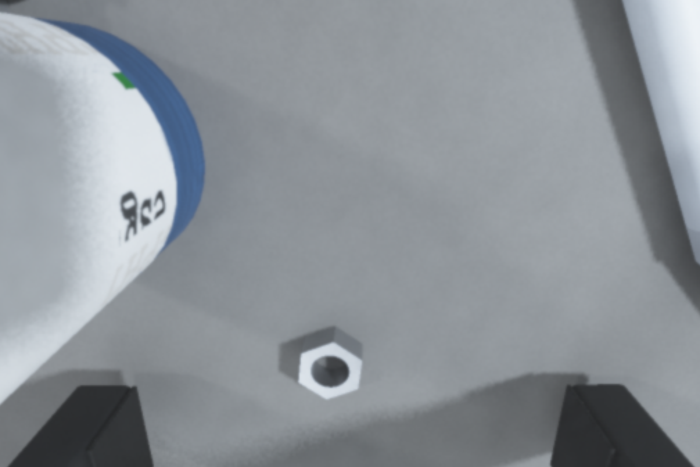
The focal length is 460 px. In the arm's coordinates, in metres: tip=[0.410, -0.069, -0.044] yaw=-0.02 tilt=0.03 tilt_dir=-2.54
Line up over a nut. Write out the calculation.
Nut: at (326, 376)
Spot straight below the gripper: (353, 401)
Gap right in the image ≈ -0.006 m
Gap up in the image ≈ 0.009 m
Image right, in the arm's axes = (cos(yaw), sin(yaw)) = (cos(-0.02), sin(-0.02)) = (1.000, -0.020)
Image up, in the arm's axes = (-sin(yaw), cos(yaw)) = (0.020, 1.000)
Move = gap right · image right + gap up · image up = -0.006 · (1.000, -0.020) + 0.009 · (0.020, 1.000) = (-0.006, 0.009) m
New position = tip + move = (0.410, -0.069) + (-0.006, 0.009) = (0.404, -0.060) m
Distance to move = √((-0.006)² + 0.009²) = 0.011 m
Already lined up (within 0.02 m)? 0.011 < 0.02, so yes
